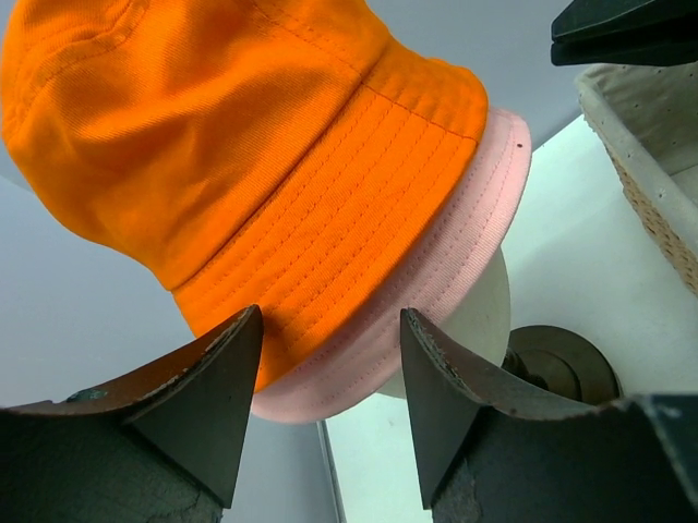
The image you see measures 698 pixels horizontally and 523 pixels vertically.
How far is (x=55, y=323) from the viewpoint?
42.8cm

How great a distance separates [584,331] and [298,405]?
1.299 ft

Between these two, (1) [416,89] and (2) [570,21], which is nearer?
(1) [416,89]

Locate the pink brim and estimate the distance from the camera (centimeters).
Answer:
[436, 278], 14.2 centimeters

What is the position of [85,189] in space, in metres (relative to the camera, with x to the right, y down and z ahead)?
(-0.091, -0.027, 0.149)

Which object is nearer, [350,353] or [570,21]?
[350,353]

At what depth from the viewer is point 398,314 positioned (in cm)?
14.4

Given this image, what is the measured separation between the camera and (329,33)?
5.88 inches

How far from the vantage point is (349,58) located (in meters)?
0.149

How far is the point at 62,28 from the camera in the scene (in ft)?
0.429

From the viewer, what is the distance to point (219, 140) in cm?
13.9

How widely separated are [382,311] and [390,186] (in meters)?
0.042

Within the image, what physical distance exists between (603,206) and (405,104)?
18.07 inches

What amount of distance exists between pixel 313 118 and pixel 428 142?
40 millimetres

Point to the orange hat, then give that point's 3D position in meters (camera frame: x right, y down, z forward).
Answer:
(251, 162), at (-0.032, -0.035, 0.143)

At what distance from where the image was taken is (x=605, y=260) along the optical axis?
47.4 cm

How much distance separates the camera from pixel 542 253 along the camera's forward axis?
0.532 metres

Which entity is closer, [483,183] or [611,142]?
[483,183]

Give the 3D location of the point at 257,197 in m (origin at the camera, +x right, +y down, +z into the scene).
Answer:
(-0.030, -0.023, 0.146)
